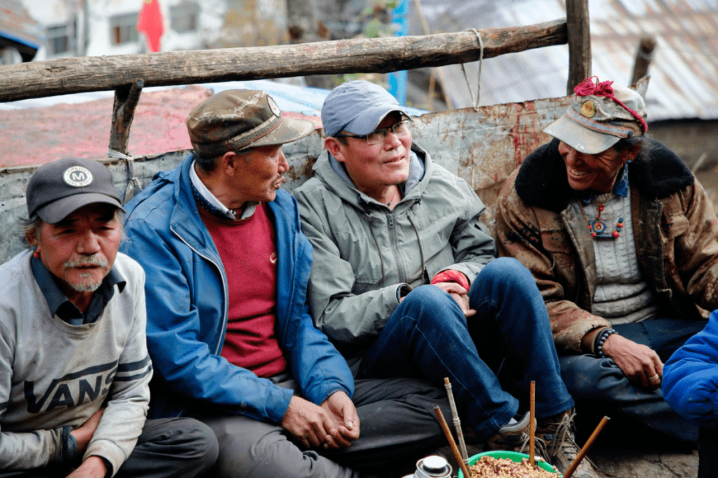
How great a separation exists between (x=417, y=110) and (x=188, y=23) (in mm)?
15383

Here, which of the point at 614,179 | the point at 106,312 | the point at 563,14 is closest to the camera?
the point at 106,312

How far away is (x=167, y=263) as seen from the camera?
2.48m

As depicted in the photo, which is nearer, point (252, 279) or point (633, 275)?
point (252, 279)

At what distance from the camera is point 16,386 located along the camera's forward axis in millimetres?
2043

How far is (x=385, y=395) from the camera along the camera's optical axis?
9.00ft

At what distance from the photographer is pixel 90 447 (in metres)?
2.13

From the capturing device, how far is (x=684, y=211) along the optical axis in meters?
3.13

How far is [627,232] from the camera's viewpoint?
318 cm

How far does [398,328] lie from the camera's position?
2.70 meters

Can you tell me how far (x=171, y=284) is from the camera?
2.45 meters

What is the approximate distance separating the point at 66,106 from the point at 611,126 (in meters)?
3.63

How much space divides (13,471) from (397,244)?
172 cm

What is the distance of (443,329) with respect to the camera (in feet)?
8.53

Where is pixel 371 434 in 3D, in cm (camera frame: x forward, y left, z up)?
(260, -5, -76)

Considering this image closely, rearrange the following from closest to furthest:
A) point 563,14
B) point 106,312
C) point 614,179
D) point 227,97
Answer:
point 106,312
point 227,97
point 614,179
point 563,14

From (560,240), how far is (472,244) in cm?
41

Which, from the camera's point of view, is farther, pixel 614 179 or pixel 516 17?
pixel 516 17

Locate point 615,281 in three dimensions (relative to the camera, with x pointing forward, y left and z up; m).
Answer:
(3.22, -1.23, -0.20)

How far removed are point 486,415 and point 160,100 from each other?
133 inches

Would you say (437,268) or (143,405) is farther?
(437,268)

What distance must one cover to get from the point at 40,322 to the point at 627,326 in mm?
2521

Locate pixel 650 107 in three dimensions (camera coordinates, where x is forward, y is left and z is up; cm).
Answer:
(851, -369, 166)
